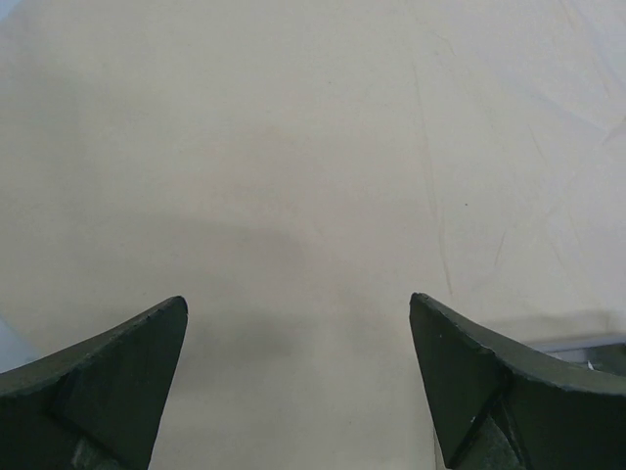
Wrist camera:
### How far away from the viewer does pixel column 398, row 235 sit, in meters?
0.258 meters.

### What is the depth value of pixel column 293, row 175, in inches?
9.3 inches.

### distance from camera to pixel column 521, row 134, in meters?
0.323 meters.

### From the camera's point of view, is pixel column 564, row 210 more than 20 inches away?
No.

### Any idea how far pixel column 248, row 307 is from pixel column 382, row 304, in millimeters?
87 millimeters.

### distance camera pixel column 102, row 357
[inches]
3.5 inches.

